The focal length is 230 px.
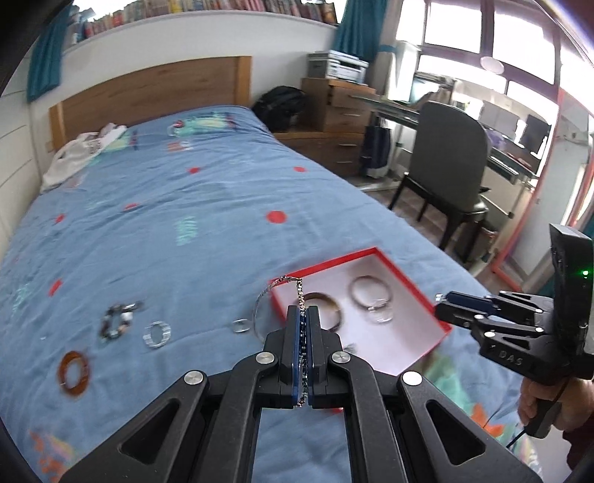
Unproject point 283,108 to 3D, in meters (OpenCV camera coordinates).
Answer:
(-0.120, -0.996, 1.345)

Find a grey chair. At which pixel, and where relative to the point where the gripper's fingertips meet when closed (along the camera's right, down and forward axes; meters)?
(449,167), offset (0.667, -0.417, 0.686)

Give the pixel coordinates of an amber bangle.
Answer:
(74, 372)

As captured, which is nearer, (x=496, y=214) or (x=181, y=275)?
(x=181, y=275)

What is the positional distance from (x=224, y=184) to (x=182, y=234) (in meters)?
0.228

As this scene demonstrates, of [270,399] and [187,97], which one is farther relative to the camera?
[187,97]

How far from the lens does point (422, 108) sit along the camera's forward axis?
2.591 ft

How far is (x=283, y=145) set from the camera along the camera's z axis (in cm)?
100.0

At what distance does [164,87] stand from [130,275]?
57.36 inches

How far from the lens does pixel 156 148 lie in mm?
831

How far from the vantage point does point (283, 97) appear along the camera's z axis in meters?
1.342

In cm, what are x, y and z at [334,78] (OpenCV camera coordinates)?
(24.8, -131.0, 133.9)

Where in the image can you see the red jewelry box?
(431,307)

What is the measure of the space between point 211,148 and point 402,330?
36.93 inches

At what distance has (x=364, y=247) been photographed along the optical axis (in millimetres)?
440

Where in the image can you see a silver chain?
(299, 292)

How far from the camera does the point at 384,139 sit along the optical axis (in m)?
1.498

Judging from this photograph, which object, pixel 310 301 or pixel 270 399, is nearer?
pixel 270 399

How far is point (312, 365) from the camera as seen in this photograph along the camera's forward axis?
2.91 inches

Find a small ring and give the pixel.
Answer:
(241, 326)

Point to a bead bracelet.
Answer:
[117,321]

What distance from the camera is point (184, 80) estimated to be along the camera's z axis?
1051 millimetres

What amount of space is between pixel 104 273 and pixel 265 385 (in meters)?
0.443
